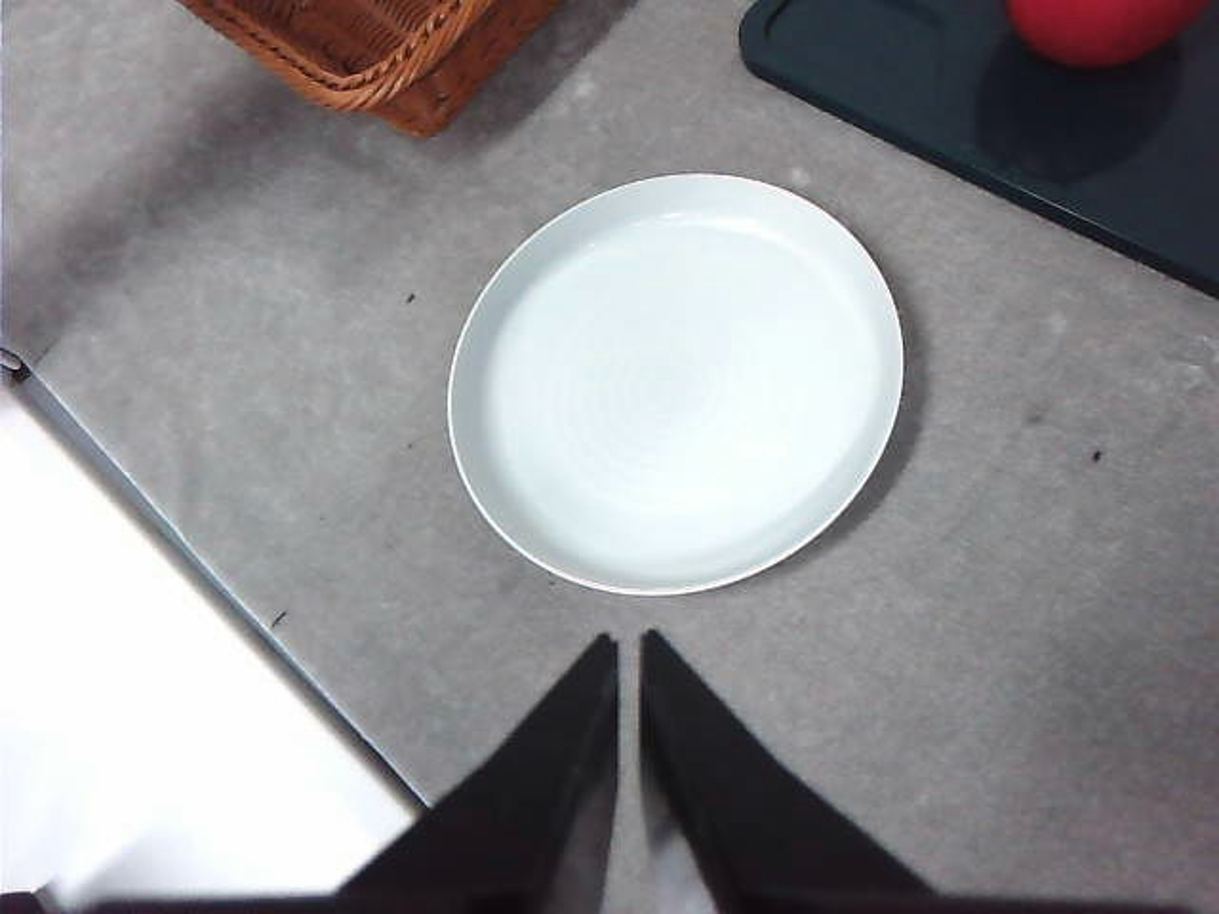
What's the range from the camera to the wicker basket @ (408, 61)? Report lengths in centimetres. 38.2
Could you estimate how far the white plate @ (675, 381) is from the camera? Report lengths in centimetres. 35.9
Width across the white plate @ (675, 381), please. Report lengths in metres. 0.184
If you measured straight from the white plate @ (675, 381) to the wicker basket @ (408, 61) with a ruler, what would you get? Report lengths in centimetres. 18.7
